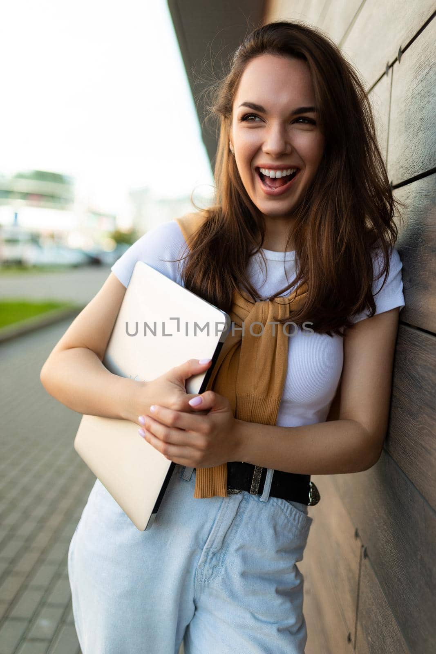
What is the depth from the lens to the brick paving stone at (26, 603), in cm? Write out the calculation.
Edge pixels: (40, 588), (18, 618)
Real span across the view: about 20.3 cm
Span in the image = sqrt((40 - 18)^2 + (618 - 588)^2) = 37 px
Focal length: about 540 px
Distance = focal length * real span / span in the image = 540 * 20.3 / 37 = 296.3 cm
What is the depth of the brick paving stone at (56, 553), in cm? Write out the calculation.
Edge pixels: (66, 542), (58, 562)
Real span across the view: about 13.9 cm
Span in the image = sqrt((66 - 58)^2 + (562 - 542)^2) = 22 px
Distance = focal length * real span / span in the image = 540 * 13.9 / 22 = 341.2 cm
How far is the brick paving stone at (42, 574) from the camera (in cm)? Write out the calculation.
Edge pixels: (53, 562), (37, 585)
Real span across the view: about 16.7 cm
Span in the image = sqrt((53 - 37)^2 + (585 - 562)^2) = 28 px
Distance = focal length * real span / span in the image = 540 * 16.7 / 28 = 322.1 cm
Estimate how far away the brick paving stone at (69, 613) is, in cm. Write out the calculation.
Edge pixels: (69, 601), (72, 627)
Real span across the view: about 14.0 cm
Span in the image = sqrt((72 - 69)^2 + (627 - 601)^2) = 26 px
Distance = focal length * real span / span in the image = 540 * 14.0 / 26 = 290.8 cm
